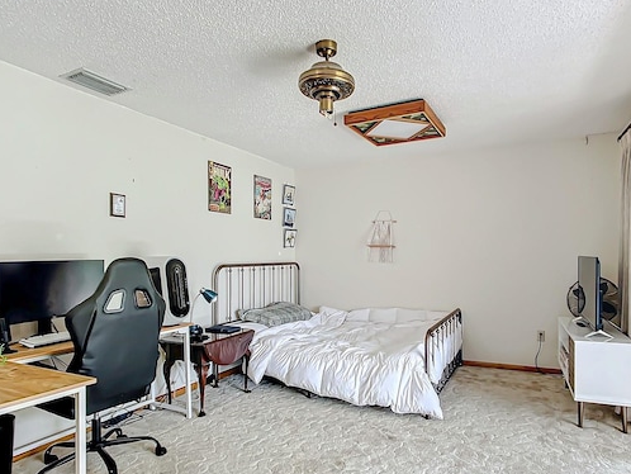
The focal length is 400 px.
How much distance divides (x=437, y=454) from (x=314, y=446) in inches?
31.1

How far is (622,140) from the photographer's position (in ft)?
10.2

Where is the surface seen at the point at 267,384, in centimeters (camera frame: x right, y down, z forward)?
(-45, 142, 385)

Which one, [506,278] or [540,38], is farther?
[506,278]

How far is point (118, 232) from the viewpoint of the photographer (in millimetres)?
3304

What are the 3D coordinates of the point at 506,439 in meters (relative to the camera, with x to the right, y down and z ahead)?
(1.28, 1.36, 2.55)

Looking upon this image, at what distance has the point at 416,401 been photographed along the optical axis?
9.57 ft

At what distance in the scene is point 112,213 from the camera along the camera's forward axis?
3261 millimetres

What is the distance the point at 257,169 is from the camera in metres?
4.86

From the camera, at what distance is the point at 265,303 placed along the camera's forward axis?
4823 mm

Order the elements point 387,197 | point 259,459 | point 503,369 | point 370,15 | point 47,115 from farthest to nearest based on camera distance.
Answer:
point 387,197, point 503,369, point 47,115, point 259,459, point 370,15

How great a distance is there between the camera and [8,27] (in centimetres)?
229

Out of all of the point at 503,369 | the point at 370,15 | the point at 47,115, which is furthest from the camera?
the point at 503,369

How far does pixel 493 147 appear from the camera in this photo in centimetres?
434

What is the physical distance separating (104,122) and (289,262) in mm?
2737

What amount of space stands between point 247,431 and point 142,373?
91 centimetres

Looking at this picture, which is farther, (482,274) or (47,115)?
(482,274)

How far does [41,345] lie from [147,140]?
1.84 metres

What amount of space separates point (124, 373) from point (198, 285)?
173cm

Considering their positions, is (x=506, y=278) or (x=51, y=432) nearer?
(x=51, y=432)

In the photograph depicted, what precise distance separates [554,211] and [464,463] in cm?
289

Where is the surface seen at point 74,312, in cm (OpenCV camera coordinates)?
(-120, 38, 212)

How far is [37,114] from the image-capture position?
9.36 feet
